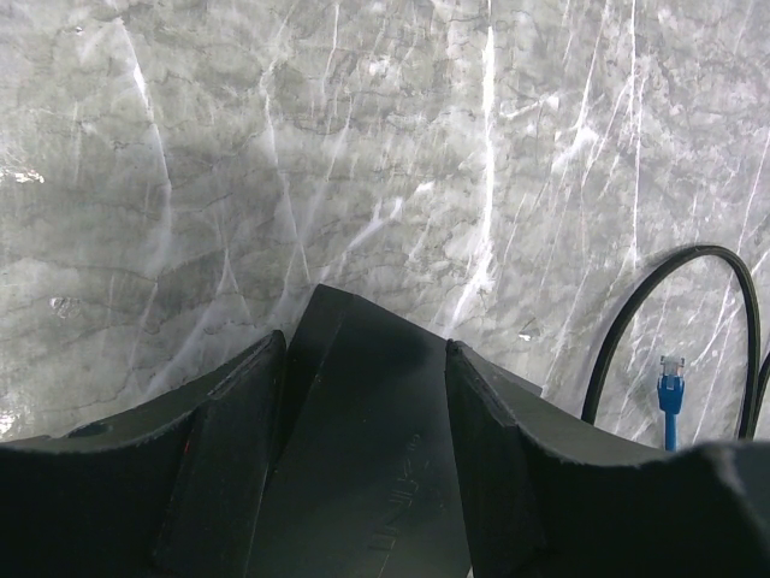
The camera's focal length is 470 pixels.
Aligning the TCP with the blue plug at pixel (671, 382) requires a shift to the right.
